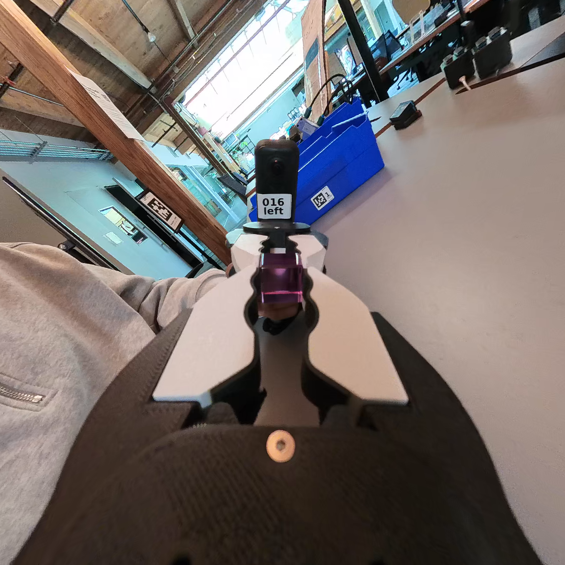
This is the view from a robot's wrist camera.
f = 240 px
Input: Can you estimate how far the grey sleeve at [76, 305] is from the blue bin at [336, 171]?
Output: 0.47 meters
Input: Can you estimate how far the table at [458, 244] is from point [488, 423]?
Output: 0.15 meters
Input: Can you estimate how far point [20, 316] is from the small black box at [405, 114]?
Output: 0.77 meters
Input: Can you estimate how far point [437, 220] is from point [18, 418]?
Output: 0.44 meters
Input: Can you estimate how far point [374, 478] is from point [478, 203]?
Output: 0.29 meters
